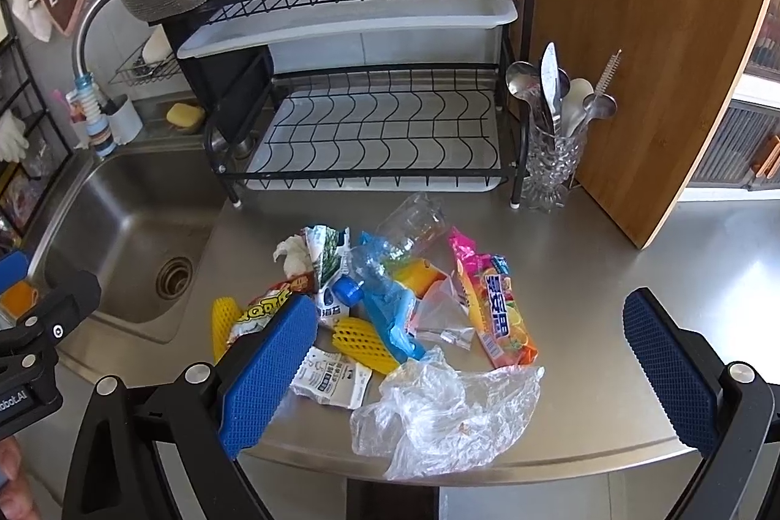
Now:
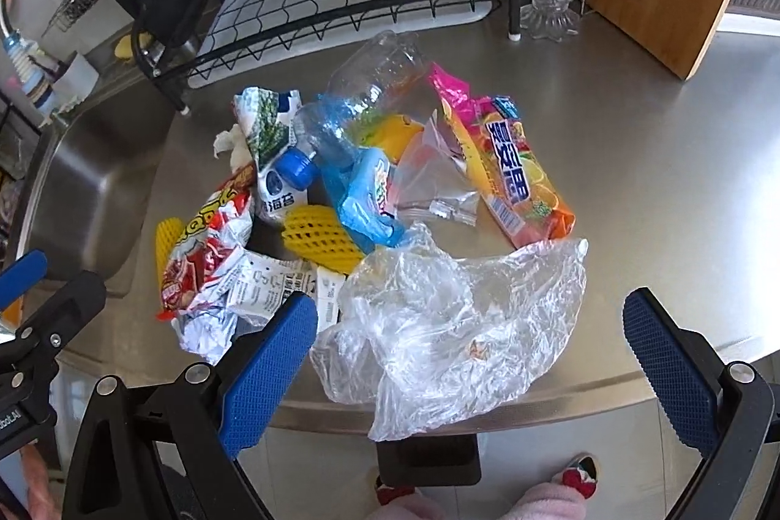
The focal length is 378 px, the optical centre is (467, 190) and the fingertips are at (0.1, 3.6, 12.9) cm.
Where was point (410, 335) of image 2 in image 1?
[424, 414]
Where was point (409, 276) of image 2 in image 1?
[428, 379]
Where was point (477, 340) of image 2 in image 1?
[464, 423]
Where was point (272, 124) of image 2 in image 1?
[332, 255]
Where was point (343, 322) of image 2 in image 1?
[381, 401]
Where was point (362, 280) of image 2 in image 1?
[398, 378]
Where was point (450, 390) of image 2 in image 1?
[444, 451]
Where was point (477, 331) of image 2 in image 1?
[465, 417]
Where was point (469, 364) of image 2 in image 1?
[458, 436]
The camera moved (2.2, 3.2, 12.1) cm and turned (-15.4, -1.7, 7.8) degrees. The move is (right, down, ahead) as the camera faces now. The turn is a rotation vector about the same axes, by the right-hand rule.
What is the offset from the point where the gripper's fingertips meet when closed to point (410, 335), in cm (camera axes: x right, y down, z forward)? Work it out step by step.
Same point in image 1: (424, 414)
Lens distortion: noticeable, but triangulation still works here
With the camera's turn undone = (424, 414) rotated by (15.4, 1.7, -7.8) degrees = (460, 296)
Shift in x = 460 − 410 = 50 px
Pixels from centre = 460 − 467 = -7 px
Depth = (focal length × move right − pixels from centre × move ahead) / shift = (378 × 2.2 − (-7) × 12.1) / 50 = (831.6 − (-84.7)) / 50 = 916.3 / 50 = 18.3 cm
Right of the camera ≈ -2.9 cm
Down from the camera ≈ 7.5 cm
Offset = (right, down, depth) − fingertips = (-2.9, 7.5, 18.3) − (0.1, 3.6, 12.9) = (-3.0, 3.9, 5.4) cm
Is that point where the fingertips would close? no
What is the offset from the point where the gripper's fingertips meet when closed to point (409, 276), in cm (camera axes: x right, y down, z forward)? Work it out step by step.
Same point in image 1: (428, 379)
Lens distortion: noticeable, but triangulation still works here
With the camera's turn undone = (428, 379) rotated by (15.4, 1.7, -7.8) degrees = (459, 267)
Shift in x = 459 − 409 = 50 px
Pixels from centre = 459 − 467 = -8 px
Depth = (focal length × move right − pixels from centre × move ahead) / shift = (378 × 2.2 − (-8) × 12.1) / 50 = (831.6 − (-96.8)) / 50 = 928.4 / 50 = 18.6 cm
Right of the camera = (x − centre x) × depth / focal length = (409 − 467) × 18.6 / 378 = -2.9 cm
Down from the camera = (y − centre y) × depth / focal length = (276 − 190) × 18.6 / 378 = 4.2 cm
Offset = (right, down, depth) − fingertips = (-2.9, 4.2, 18.6) − (0.1, 3.6, 12.9) = (-3.0, 0.6, 5.7) cm
Is that point where the fingertips would close? no
